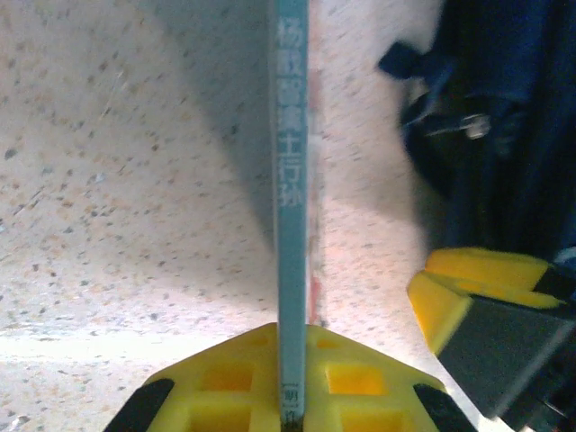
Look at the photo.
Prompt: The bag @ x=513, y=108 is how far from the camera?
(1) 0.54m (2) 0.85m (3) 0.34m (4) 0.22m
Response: 4

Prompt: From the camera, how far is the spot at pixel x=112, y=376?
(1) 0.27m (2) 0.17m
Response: 2

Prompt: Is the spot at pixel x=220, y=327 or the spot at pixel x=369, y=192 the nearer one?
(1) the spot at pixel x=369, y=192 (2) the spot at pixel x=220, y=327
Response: 2

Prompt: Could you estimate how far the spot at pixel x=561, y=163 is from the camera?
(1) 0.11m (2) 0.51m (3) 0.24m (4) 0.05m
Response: 3

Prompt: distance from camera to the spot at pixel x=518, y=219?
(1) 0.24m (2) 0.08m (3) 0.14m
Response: 1

